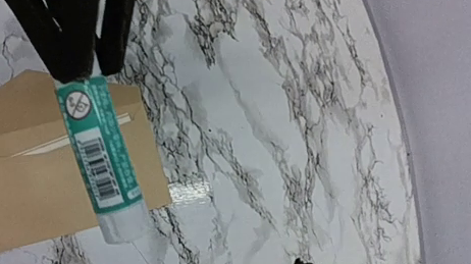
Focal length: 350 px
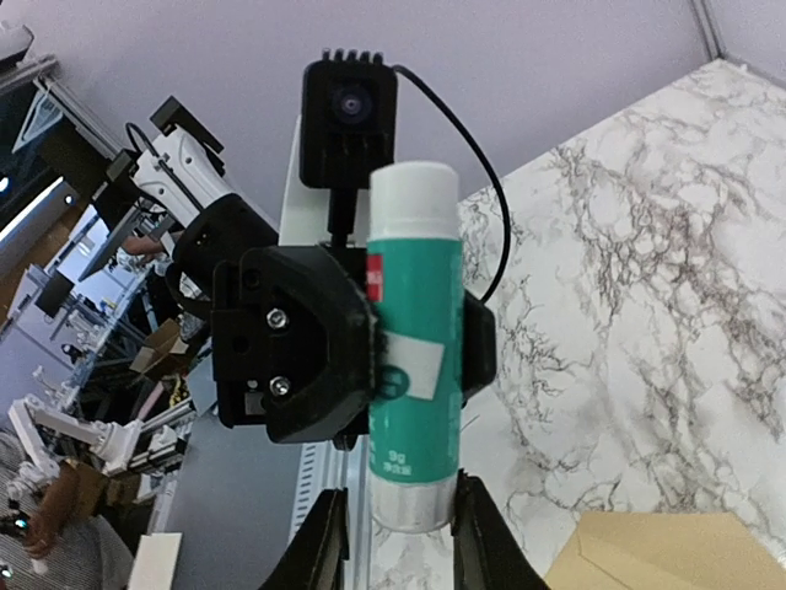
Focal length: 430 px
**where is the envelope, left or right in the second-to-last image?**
left

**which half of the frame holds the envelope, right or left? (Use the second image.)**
right

